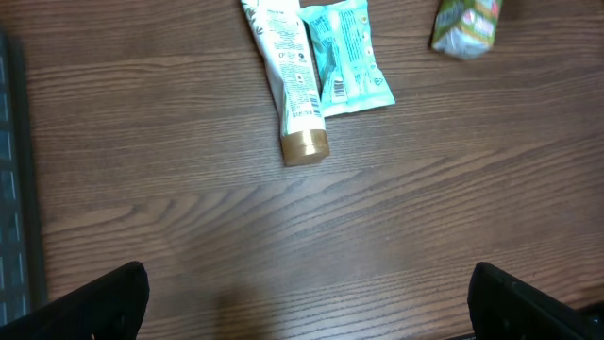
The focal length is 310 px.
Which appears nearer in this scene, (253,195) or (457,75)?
(253,195)

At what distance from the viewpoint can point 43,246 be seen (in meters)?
0.31

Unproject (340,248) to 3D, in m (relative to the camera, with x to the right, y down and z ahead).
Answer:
(0.041, 0.088, 0.344)

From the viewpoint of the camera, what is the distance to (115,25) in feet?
1.13

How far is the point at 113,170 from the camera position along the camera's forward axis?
0.33 metres

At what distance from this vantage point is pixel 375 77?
34.3 cm

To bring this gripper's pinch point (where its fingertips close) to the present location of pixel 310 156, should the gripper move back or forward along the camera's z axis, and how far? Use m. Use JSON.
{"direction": "forward", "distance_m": 0.216}

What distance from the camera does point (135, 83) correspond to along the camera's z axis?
33.9 cm

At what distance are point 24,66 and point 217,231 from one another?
0.902 feet

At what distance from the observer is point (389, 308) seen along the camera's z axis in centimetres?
34.3

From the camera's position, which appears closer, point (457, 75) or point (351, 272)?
point (351, 272)

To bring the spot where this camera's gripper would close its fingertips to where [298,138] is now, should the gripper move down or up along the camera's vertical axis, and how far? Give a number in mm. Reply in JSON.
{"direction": "up", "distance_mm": 66}

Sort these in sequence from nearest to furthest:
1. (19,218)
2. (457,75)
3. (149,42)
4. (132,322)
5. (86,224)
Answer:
(132,322) < (19,218) < (86,224) < (149,42) < (457,75)

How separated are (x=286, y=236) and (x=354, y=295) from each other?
0.10 metres

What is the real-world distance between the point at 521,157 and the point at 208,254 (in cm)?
39.3

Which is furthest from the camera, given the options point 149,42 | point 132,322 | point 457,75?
point 457,75

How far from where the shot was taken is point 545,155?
383mm

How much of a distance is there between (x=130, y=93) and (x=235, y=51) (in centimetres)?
12.6

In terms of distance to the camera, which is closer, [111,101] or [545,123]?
[111,101]

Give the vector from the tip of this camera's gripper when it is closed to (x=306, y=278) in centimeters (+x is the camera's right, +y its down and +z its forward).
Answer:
(0.4, 8.4, 24.2)

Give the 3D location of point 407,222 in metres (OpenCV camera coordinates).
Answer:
(0.121, 0.060, 0.355)

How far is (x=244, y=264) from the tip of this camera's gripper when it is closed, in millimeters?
254

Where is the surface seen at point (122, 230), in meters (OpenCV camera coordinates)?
(-0.191, 0.064, 0.321)

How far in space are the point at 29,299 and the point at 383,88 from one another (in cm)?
40.5

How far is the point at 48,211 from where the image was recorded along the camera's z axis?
0.32 metres

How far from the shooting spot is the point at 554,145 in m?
0.39

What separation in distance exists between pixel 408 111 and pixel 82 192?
0.38 meters
